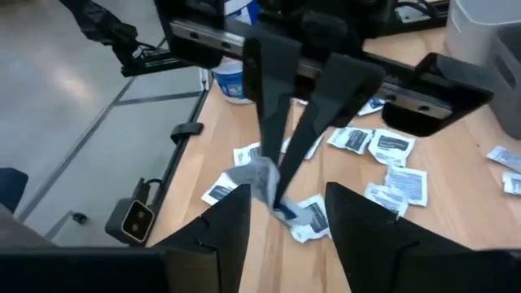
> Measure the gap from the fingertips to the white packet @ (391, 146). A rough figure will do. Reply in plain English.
About 0.29 meters straight-line.
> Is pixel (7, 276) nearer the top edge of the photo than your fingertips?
No.
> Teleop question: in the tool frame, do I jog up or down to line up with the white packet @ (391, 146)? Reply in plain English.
The gripper should go down.
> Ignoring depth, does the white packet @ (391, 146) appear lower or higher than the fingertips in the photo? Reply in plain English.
In the photo, the white packet @ (391, 146) appears higher than the fingertips.
